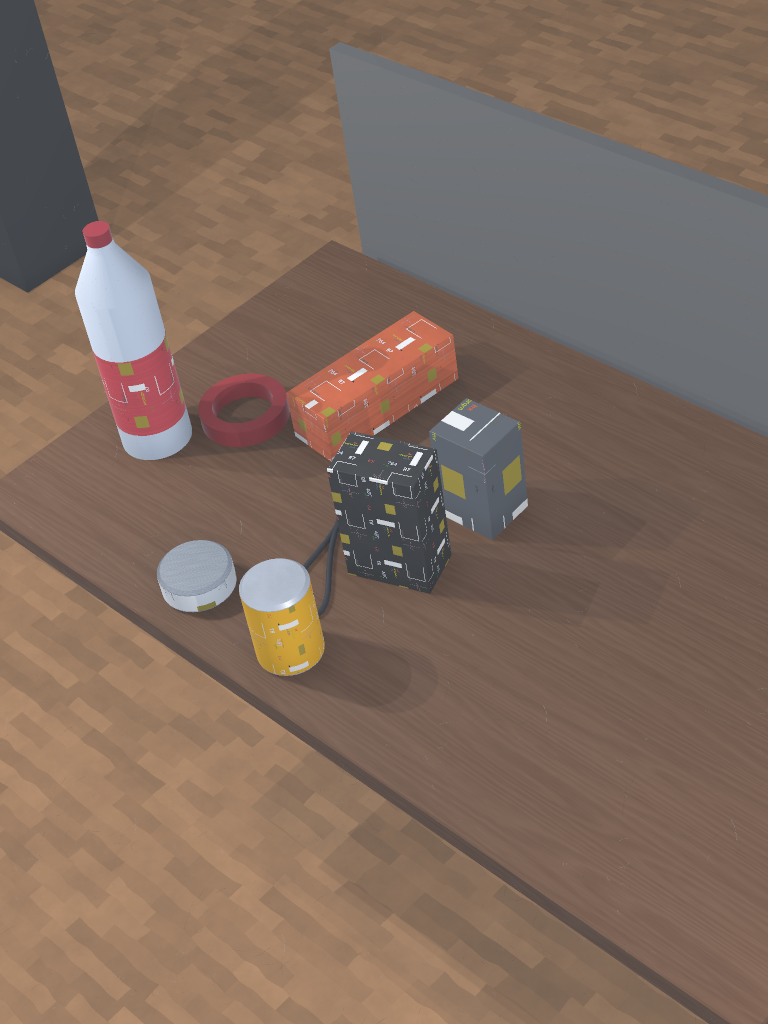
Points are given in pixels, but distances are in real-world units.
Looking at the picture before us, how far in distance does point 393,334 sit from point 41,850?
947mm

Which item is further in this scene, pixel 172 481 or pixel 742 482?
pixel 172 481

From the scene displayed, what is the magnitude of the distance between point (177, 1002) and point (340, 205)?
1833mm

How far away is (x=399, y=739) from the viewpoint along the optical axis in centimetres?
168.2

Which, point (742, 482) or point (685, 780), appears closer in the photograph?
point (685, 780)

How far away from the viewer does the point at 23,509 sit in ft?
6.56

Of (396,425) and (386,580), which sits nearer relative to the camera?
(386,580)

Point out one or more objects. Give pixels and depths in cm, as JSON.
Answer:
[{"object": "can", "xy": [196, 576], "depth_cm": 183.3}, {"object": "bottle", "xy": [131, 348], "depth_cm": 191.5}]

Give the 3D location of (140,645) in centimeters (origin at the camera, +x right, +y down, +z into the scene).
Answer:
(-39.1, 21.4, 267.2)

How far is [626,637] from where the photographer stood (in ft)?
5.71

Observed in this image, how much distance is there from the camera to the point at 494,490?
1.82 m

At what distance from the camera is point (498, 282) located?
2.22 m

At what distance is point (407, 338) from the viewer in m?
2.03

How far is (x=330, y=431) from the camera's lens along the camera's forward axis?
1958mm

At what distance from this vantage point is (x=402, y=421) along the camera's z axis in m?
2.03

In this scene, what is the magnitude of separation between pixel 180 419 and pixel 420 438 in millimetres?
293

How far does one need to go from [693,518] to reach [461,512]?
0.846ft

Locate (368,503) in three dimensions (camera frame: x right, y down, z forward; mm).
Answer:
(-16, -9, 1753)
